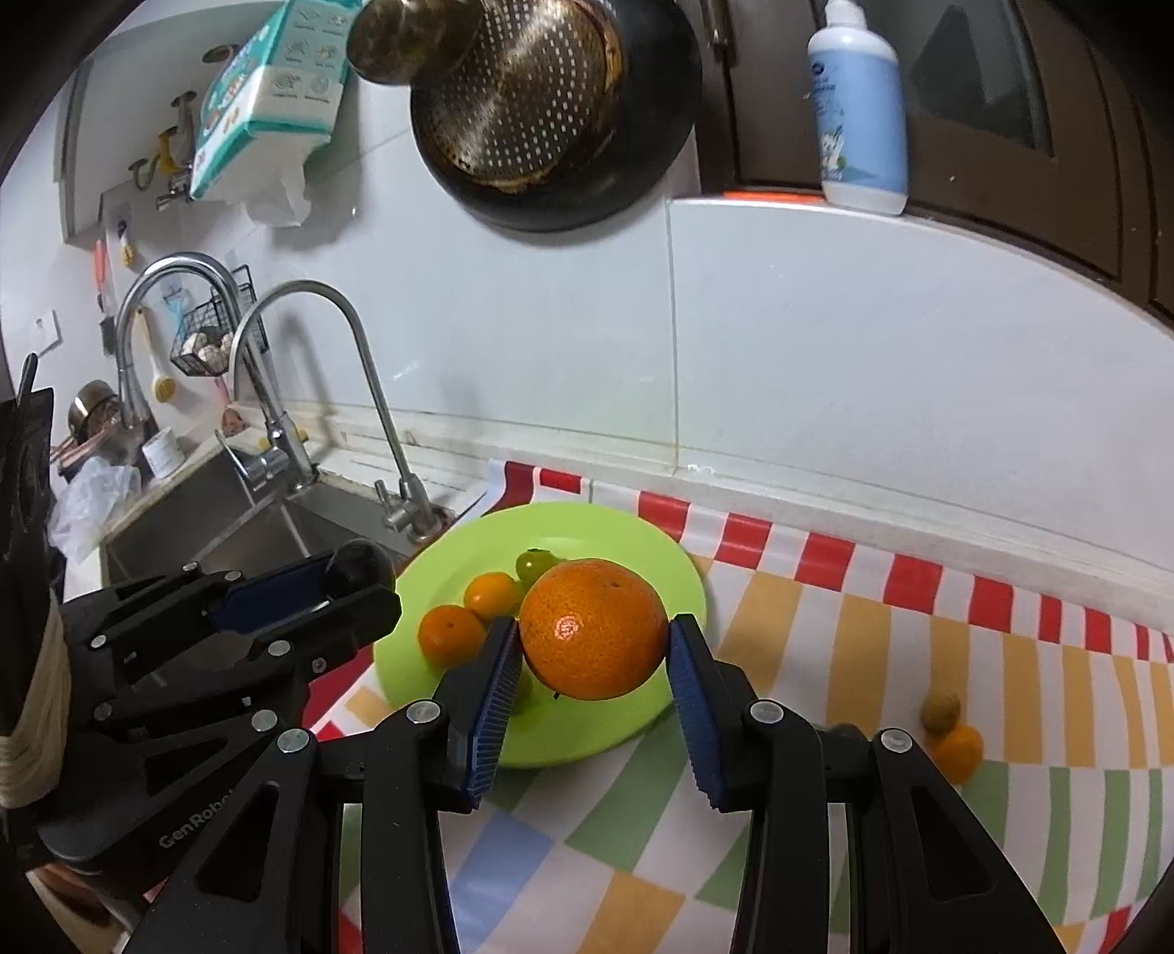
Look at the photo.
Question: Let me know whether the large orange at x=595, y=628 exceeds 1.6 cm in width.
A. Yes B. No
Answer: A

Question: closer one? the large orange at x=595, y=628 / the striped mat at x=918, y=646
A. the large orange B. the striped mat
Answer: A

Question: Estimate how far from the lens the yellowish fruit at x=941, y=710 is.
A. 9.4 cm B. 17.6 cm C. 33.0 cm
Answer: B

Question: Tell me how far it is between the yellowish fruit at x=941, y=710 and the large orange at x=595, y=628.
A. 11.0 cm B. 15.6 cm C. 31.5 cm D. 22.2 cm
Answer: D

